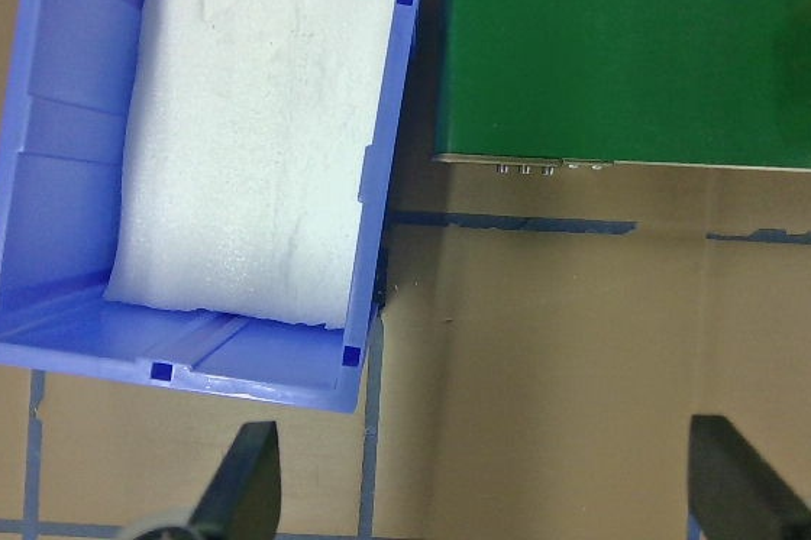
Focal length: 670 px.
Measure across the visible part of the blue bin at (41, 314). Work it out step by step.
Real span ≈ 19.9 cm
Edge pixels: (9, 88), (393, 145)
Span in the image = √((393 − 9)² + (145 − 88)²) = 388 px
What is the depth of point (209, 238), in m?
0.448
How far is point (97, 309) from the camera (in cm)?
42.9
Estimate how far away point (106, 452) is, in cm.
48.0
